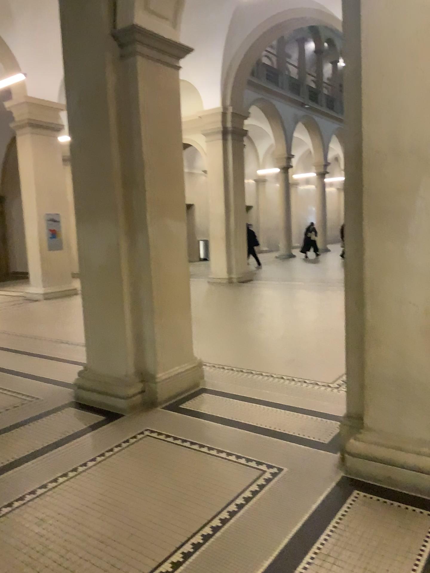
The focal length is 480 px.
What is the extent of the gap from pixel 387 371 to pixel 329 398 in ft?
4.84

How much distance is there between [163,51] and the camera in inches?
160

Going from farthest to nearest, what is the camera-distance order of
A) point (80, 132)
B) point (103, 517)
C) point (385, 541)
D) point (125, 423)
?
point (80, 132) > point (125, 423) > point (103, 517) > point (385, 541)

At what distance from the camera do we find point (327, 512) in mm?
2592

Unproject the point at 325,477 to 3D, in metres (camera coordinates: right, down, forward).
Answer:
(0.69, 1.22, 2.96)

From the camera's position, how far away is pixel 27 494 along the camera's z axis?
9.43 feet

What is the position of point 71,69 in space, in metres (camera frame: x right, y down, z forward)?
(-1.25, -1.85, 4.18)

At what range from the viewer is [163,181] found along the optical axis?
421 centimetres

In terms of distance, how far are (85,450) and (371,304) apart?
223cm

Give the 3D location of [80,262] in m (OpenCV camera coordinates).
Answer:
(-1.24, -0.17, 4.43)

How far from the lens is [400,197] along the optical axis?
2.66 metres

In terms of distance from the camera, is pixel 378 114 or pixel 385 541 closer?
pixel 385 541

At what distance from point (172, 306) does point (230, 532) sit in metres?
2.32

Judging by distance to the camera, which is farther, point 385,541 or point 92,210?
point 92,210

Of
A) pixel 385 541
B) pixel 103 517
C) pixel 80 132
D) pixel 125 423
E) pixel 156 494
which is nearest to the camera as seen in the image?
pixel 385 541

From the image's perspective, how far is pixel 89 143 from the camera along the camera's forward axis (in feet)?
13.8

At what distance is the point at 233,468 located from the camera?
10.2 feet

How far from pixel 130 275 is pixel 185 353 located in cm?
102

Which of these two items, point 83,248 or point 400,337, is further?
point 83,248

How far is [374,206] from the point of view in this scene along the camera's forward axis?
9.35 ft

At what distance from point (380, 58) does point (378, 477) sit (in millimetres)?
2437

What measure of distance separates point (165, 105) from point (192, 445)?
2.82 m

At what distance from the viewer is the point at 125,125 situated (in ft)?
13.3
